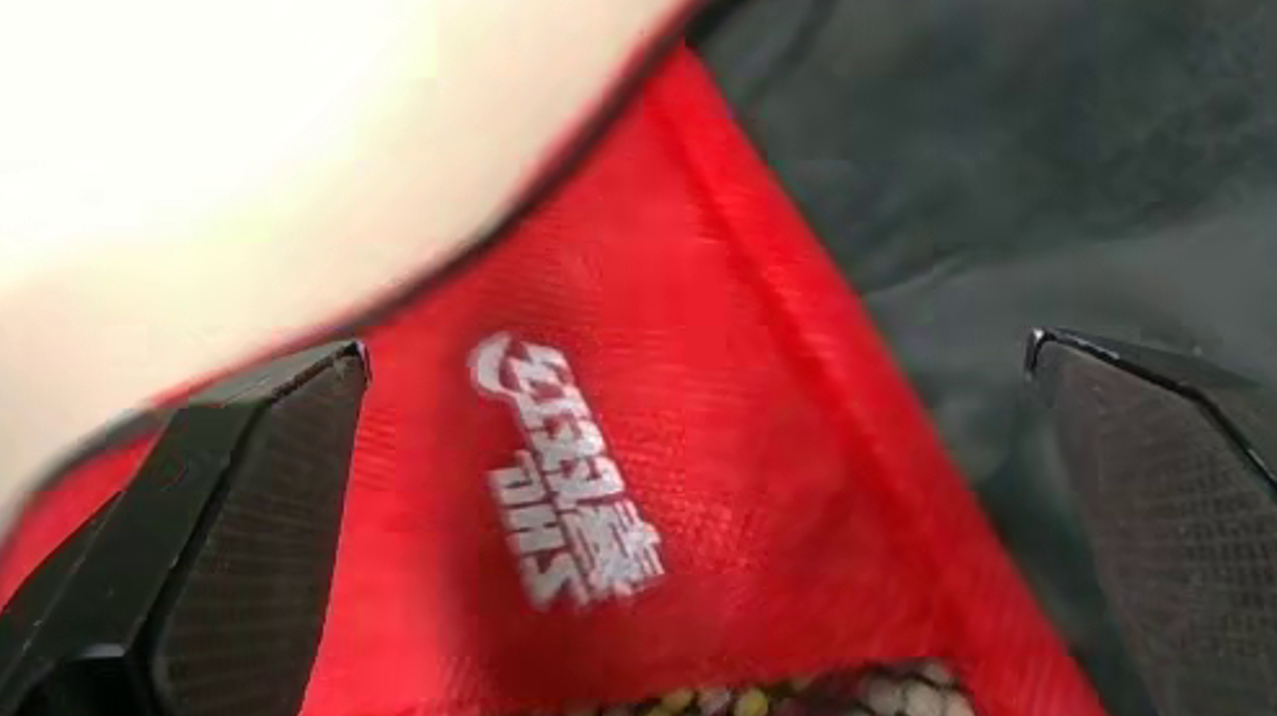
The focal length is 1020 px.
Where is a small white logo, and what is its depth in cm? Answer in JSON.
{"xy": [564, 505], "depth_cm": 12.9}
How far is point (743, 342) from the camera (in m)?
0.14
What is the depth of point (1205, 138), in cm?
13.7
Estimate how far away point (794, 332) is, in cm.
13.5
